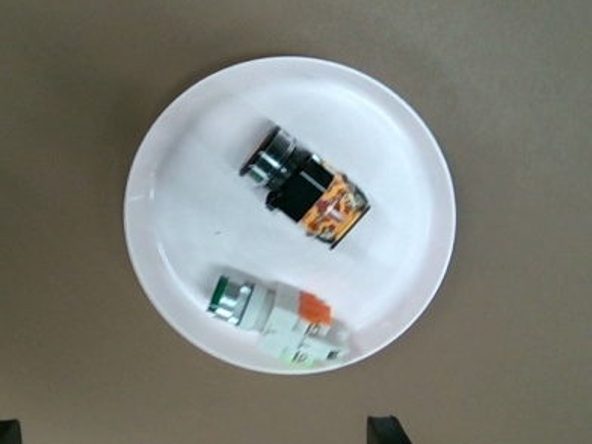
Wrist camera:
How far is the point at x=275, y=147 from where the picture was taken, in inches? Digits only.
Answer:
12.0
Tell me: the point at x=349, y=408 or the point at x=387, y=92, which is nearer the camera?
Answer:
point at x=387, y=92
From where the camera sits, does the point at x=329, y=411 lie nearer than the point at x=573, y=82? Reply YES or NO.
Answer:
NO
